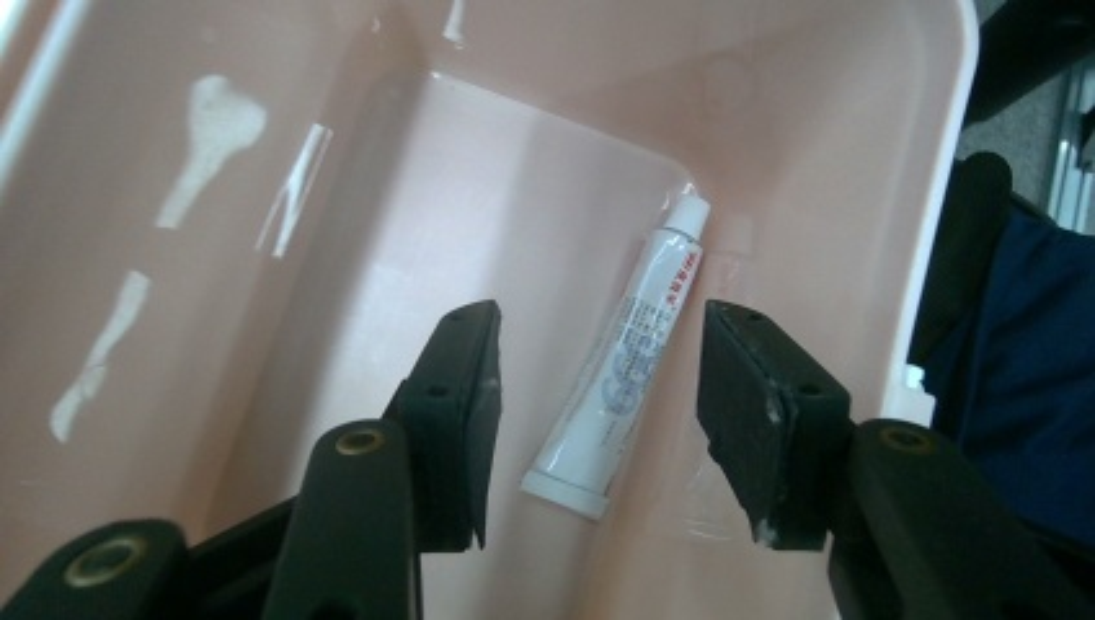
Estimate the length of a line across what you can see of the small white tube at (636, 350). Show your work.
Physical size ≈ 13.2 cm
Opposite edges: (559, 504), (707, 209)
Size in pixels = √((707 - 559)² + (504 - 209)²) = 330 px
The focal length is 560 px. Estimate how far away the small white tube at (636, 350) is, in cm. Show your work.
Distance = focal length · physical size / size in pixels = 560 · 13.2 / 330 = 22.4 cm
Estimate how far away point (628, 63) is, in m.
0.19
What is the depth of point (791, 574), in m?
0.10
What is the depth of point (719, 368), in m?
0.09
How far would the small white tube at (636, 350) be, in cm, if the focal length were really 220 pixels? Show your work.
Distance = focal length · physical size / size in pixels = 220 · 13.2 / 330 = 8.8 cm
